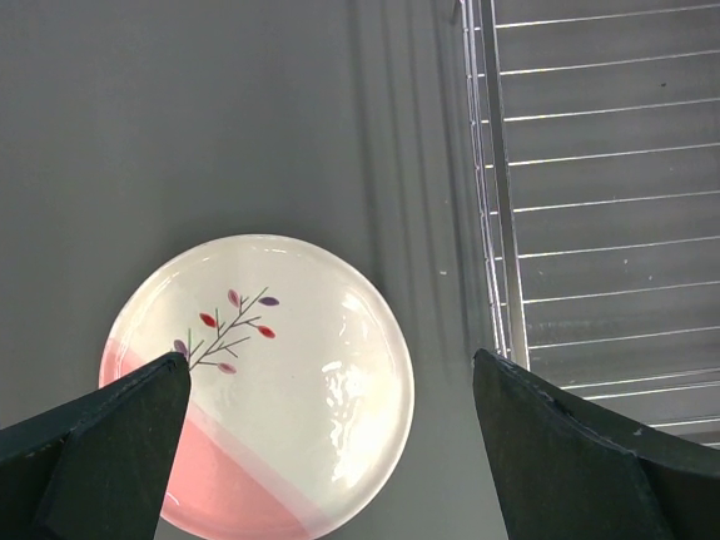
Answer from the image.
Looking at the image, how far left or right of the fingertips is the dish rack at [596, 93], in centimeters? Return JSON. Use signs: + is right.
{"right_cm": 18.7}
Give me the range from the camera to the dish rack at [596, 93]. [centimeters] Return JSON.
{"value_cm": 34.0}
